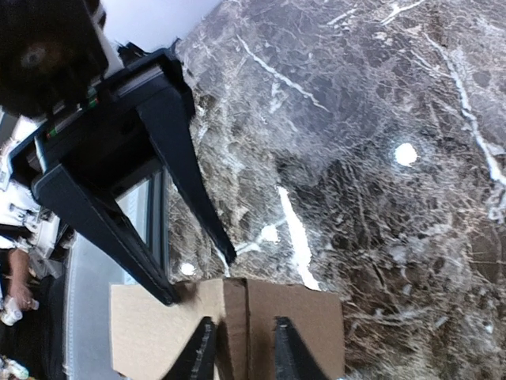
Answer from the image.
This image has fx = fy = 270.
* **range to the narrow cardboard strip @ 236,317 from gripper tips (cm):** 0.7
